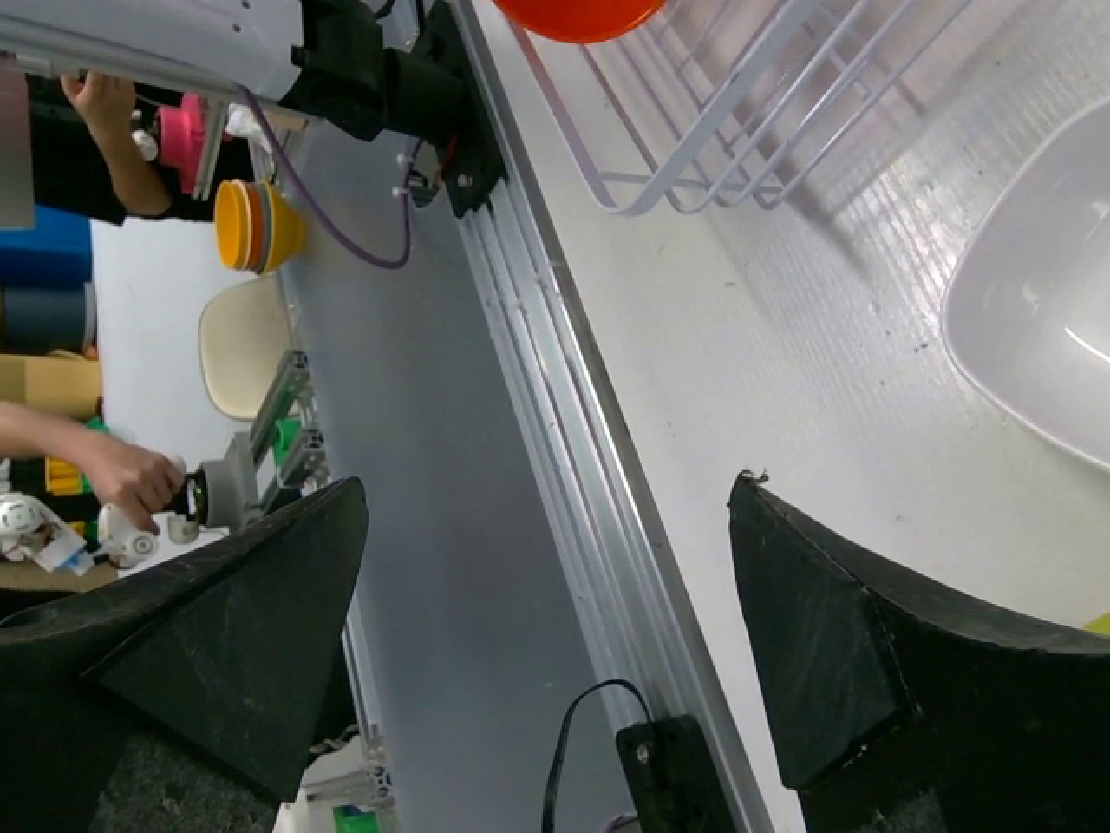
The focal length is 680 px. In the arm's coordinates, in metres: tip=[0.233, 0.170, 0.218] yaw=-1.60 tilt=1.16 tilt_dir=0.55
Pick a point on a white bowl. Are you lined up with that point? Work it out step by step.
White bowl: at (1027, 302)
Going straight down, the gripper lands at: (956, 456)
Error right in the image: about 0.031 m
Error up in the image: about 0.057 m
Image right, in the arm's axes = (cos(yaw), sin(yaw)) = (cos(-1.60), sin(-1.60)) = (-0.029, -1.000)
Image up, in the arm's axes = (-sin(yaw), cos(yaw)) = (1.000, -0.029)
Move = error right * image right + error up * image up = 0.031 * (-0.029, -1.000) + 0.057 * (1.000, -0.029) = (0.056, -0.033) m
Goal = tip + move = (0.233, 0.170) + (0.056, -0.033) = (0.289, 0.137) m
Distance to move = sqrt(0.056^2 + (-0.033)^2) = 0.065 m
Lined up (within 0.02 m)? 0.065 >= 0.02, so no
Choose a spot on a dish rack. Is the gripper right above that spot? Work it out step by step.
Dish rack: at (725, 99)
Going straight down, the gripper lands at: (956, 456)
Error right in the image: about -0.029 m
Error up in the image: about 0.124 m
Image right, in the arm's axes = (cos(yaw), sin(yaw)) = (cos(-1.60), sin(-1.60)) = (-0.029, -1.000)
Image up, in the arm's axes = (-sin(yaw), cos(yaw)) = (1.000, -0.029)
Move = error right * image right + error up * image up = -0.029 * (-0.029, -1.000) + 0.124 * (1.000, -0.029) = (0.125, 0.025) m
Goal = tip + move = (0.233, 0.170) + (0.125, 0.025) = (0.358, 0.195) m
Distance to move = sqrt(0.125^2 + 0.025^2) = 0.127 m
Lined up (within 0.02 m)? 0.127 >= 0.02, so no
